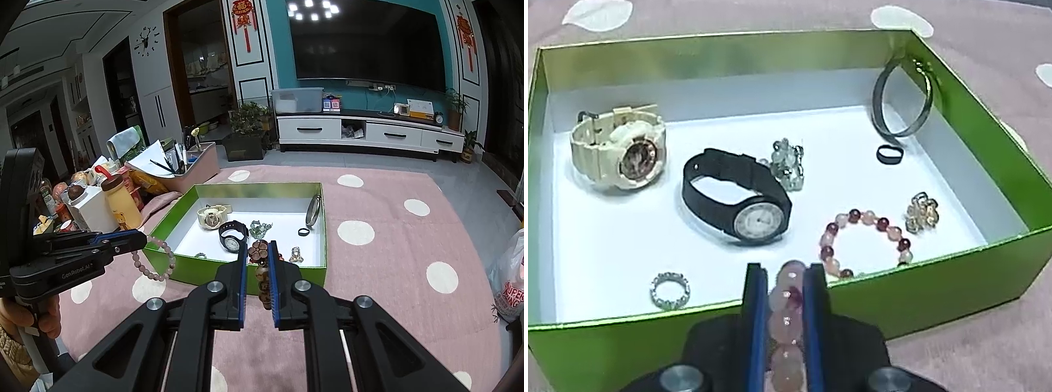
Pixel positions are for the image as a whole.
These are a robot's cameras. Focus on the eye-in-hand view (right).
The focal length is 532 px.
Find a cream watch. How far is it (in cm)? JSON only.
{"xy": [620, 147], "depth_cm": 30.3}
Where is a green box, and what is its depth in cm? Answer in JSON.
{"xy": [575, 356], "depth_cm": 19.0}
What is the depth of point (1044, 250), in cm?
26.1
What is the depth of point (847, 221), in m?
0.330
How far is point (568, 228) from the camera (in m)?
0.296
